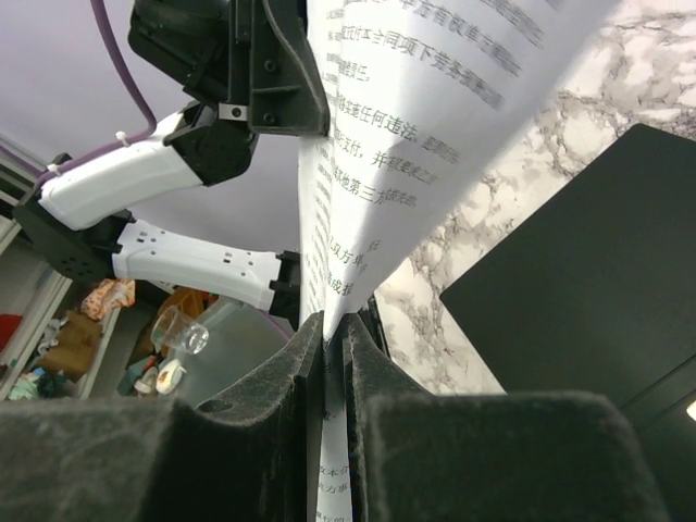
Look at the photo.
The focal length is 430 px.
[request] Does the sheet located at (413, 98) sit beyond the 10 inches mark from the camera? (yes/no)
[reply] no
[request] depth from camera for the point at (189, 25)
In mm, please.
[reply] 301 millimetres
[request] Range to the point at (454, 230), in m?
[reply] 0.601 metres
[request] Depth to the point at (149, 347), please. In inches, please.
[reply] 103.9 inches
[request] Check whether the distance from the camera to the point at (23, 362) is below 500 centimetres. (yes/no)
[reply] yes
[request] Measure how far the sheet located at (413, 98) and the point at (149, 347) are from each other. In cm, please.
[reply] 287.9 centimetres
